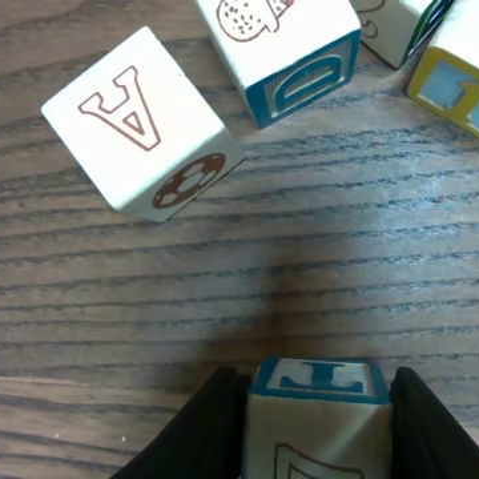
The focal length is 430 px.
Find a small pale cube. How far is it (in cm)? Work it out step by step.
Pixel: (145, 135)
Endpoints: (88, 174), (196, 90)
Size in the image = √((196 - 88)² + (174 - 90)²) = 137 px
Real size ≈ 3.0 cm
Distance from the camera = focal length × real size / size in the image = 430 × 3.0 / 137 = 9.4 cm
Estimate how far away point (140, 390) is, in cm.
12.0
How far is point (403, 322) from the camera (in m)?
0.12
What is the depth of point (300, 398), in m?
0.08
